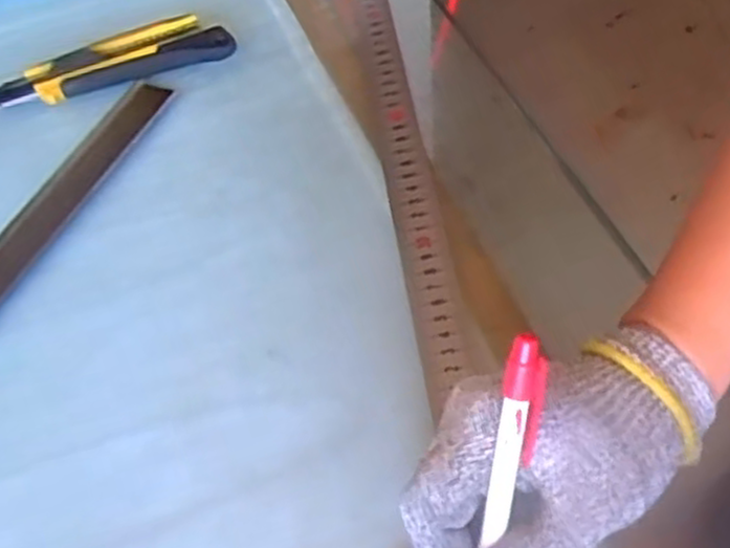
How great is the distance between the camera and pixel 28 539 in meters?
0.384

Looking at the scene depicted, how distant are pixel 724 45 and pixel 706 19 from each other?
3.78 inches

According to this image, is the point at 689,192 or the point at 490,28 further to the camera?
the point at 490,28

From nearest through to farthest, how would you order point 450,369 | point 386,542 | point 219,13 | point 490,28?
point 386,542 → point 450,369 → point 219,13 → point 490,28

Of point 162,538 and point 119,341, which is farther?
point 119,341

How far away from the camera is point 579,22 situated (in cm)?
176.0

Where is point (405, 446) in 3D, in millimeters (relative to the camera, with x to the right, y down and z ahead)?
(19, 82, 379)

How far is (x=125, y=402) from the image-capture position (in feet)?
1.364

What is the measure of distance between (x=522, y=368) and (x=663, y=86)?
154.0cm

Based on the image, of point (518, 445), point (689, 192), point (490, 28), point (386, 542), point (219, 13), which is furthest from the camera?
point (490, 28)

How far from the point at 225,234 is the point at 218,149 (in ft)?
0.222

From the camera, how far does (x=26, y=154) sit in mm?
518

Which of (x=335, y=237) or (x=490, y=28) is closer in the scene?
(x=335, y=237)

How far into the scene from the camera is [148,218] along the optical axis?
1.572 ft

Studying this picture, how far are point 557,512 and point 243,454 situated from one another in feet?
0.574

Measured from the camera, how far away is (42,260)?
18.47 inches

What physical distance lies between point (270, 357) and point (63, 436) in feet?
0.356

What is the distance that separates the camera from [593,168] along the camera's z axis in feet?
5.055

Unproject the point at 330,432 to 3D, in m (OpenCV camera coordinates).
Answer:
(-0.017, 0.077, 0.393)

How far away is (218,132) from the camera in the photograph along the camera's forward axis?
0.516m

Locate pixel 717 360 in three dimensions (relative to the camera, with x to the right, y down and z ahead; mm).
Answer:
(140, 35, 311)

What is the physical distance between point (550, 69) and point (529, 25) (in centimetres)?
13.5

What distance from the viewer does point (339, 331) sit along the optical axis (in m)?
0.419
